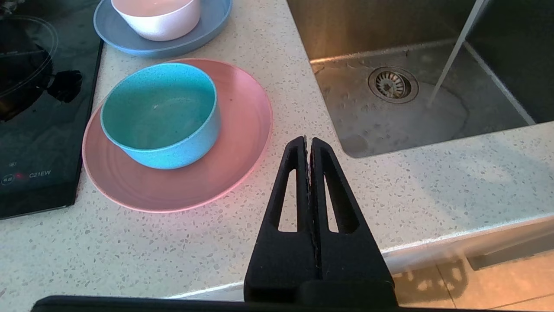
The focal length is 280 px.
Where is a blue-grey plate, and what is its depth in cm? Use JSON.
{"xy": [212, 26], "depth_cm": 41.5}
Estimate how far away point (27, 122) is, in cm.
34.3
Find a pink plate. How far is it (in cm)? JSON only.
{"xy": [242, 143], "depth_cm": 31.8}
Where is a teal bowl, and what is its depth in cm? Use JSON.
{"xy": [160, 113], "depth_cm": 33.0}
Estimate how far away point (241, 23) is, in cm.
43.7
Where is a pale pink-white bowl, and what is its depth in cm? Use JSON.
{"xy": [156, 17], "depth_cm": 36.3}
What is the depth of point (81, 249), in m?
0.268
